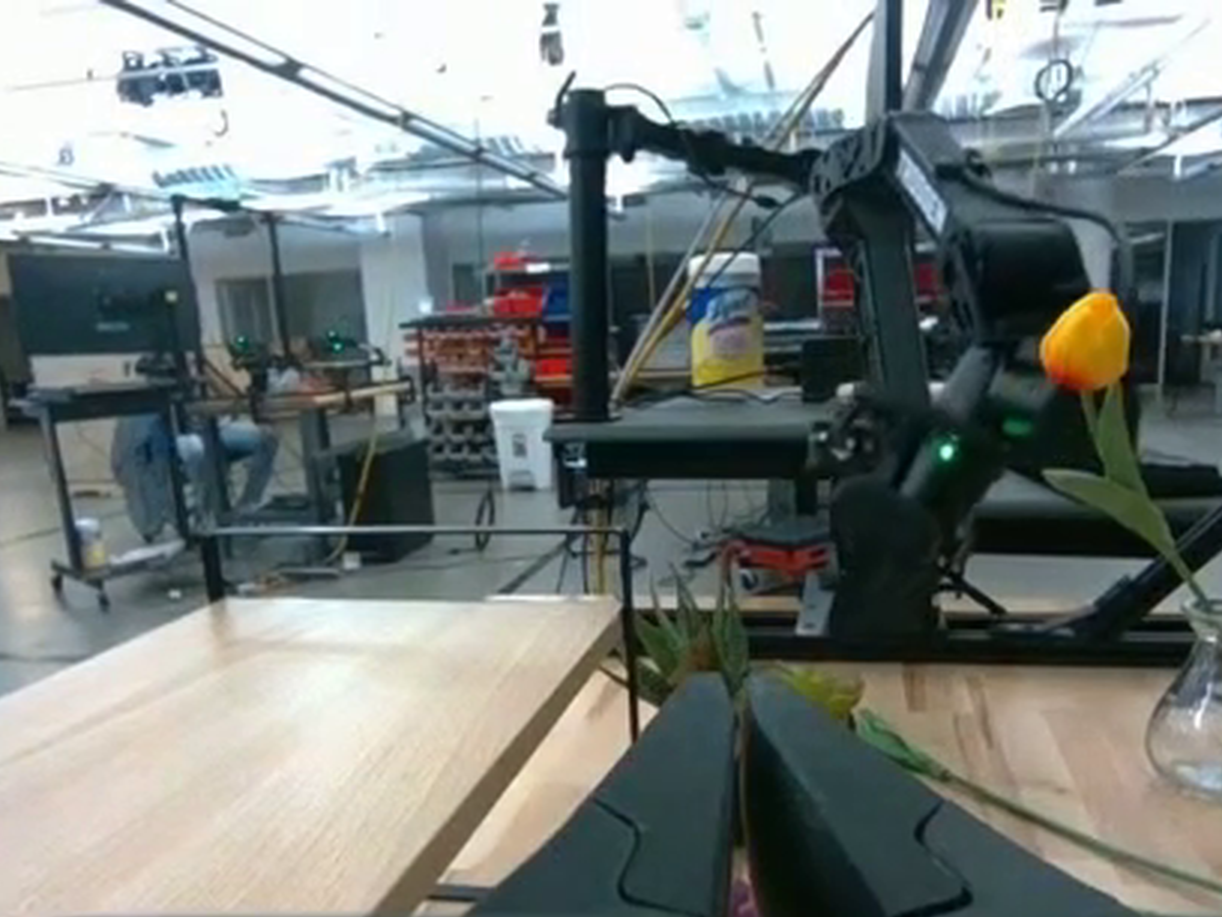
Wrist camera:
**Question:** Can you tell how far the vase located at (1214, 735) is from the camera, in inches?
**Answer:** about 20.7 inches

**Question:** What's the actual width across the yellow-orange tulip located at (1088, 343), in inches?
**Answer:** about 1.7 inches

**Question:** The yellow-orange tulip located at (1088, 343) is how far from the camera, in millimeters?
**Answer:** about 466 millimeters

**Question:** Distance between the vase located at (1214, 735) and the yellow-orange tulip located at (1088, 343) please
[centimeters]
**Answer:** about 23.1 centimeters

